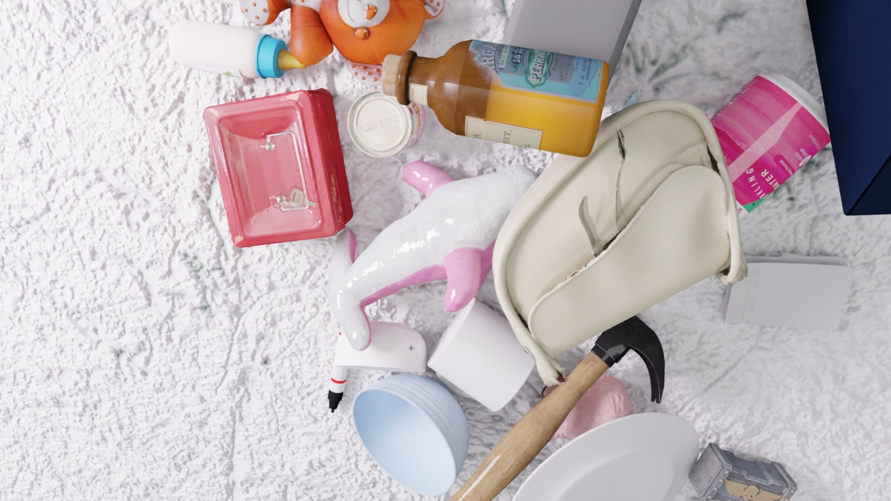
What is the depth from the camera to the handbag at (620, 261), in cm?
53.2
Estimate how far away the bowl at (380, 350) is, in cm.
72.6
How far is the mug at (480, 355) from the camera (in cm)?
71.7
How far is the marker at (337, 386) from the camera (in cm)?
78.4
